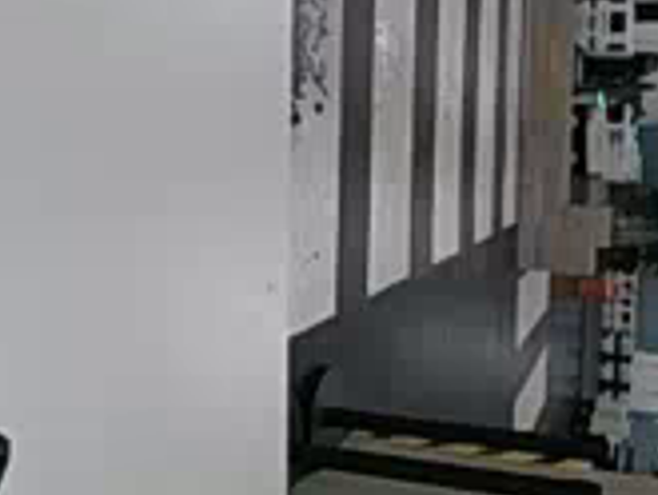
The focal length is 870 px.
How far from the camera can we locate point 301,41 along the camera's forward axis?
2492 mm

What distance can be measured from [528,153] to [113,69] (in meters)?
6.42

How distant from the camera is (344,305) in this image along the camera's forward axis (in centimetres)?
300.3

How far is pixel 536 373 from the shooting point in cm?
772.1

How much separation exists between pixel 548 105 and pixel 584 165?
219.0cm

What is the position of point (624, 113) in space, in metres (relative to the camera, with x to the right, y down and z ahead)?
(3.057, -1.393, 8.908)

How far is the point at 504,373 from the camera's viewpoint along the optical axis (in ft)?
20.60

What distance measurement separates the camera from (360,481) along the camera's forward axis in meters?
2.71

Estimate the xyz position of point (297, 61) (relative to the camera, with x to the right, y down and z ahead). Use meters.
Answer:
(-0.093, -0.540, 2.482)

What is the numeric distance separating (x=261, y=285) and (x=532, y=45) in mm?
6380

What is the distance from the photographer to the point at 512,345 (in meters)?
6.46

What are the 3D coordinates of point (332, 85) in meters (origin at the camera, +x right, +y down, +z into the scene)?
(0.012, -0.520, 2.748)

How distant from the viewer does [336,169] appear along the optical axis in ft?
9.27

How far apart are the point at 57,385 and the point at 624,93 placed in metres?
9.65

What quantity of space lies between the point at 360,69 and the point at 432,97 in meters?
0.98

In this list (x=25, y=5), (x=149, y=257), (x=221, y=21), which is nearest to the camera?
(x=25, y=5)

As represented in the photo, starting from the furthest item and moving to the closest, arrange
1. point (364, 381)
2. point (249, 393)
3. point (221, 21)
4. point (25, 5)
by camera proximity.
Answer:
point (364, 381) > point (249, 393) > point (221, 21) > point (25, 5)

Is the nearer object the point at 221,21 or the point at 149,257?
the point at 149,257

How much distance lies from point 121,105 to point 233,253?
148 mm

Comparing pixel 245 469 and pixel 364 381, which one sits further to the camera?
pixel 364 381

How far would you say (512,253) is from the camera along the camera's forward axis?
623.5cm

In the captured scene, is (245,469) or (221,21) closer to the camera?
(221,21)

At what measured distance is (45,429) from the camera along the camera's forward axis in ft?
1.27
